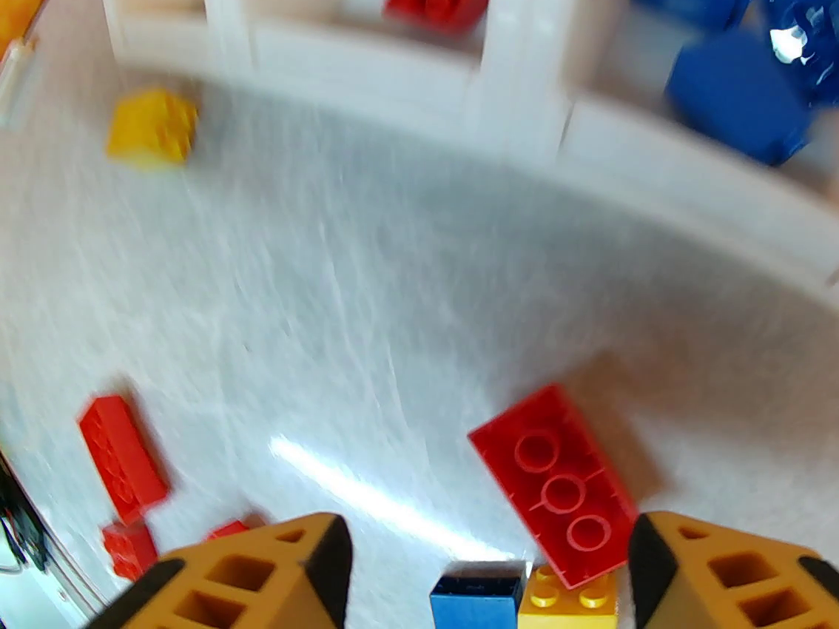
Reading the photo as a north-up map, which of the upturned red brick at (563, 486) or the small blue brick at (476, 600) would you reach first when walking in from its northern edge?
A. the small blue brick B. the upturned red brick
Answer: B
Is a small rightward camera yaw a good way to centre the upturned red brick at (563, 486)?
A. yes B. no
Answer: A
